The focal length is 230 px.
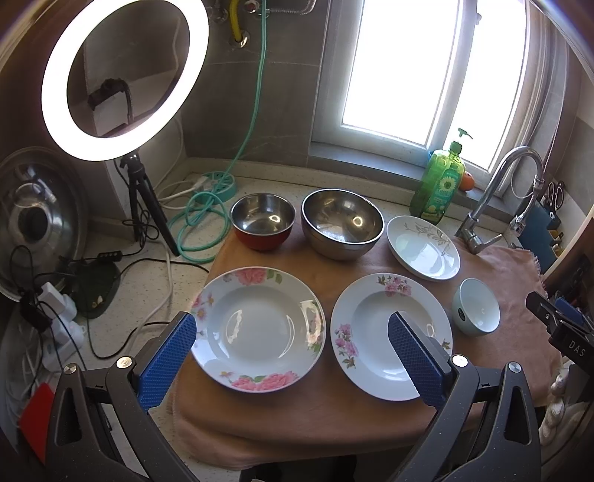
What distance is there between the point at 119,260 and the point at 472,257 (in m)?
0.79

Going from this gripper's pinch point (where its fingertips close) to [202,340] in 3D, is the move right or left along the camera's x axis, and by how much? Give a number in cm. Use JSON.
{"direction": "left", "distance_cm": 11.2}

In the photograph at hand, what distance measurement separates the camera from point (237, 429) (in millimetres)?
201

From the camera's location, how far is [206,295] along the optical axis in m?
0.29

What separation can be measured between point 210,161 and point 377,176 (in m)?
0.46

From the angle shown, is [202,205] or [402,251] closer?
[402,251]

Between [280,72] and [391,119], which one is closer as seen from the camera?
[280,72]

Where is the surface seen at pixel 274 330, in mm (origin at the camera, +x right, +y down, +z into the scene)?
(-25, 113, 290)

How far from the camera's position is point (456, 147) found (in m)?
0.39

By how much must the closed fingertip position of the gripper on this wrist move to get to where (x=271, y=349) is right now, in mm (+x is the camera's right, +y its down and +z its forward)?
(-27, 99, 141)

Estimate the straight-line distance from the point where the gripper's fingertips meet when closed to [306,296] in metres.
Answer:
0.18

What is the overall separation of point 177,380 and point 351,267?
31.8 cm

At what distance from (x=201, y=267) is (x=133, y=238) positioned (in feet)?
0.61

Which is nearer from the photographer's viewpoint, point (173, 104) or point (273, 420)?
point (273, 420)

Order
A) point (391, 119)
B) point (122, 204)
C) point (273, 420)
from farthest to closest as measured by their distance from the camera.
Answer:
point (391, 119) > point (122, 204) > point (273, 420)

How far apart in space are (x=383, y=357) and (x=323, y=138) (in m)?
0.58

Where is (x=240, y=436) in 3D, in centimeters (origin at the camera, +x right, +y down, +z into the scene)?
(-6.4, 23.0, 19.8)

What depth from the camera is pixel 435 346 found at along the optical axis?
0.238ft

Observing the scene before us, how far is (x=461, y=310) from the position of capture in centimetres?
27.5

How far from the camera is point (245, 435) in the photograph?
199 millimetres

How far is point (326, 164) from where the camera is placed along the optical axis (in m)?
0.56

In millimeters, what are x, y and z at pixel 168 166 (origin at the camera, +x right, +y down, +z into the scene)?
(-321, -205, 499)

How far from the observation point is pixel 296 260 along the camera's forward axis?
1.239 feet

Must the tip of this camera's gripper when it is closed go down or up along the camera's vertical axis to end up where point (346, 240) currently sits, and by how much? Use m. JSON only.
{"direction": "up", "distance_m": 0.045}

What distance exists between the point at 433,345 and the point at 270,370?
0.22 m

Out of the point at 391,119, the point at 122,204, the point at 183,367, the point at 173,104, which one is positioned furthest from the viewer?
the point at 391,119

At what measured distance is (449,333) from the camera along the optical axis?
27.2 centimetres
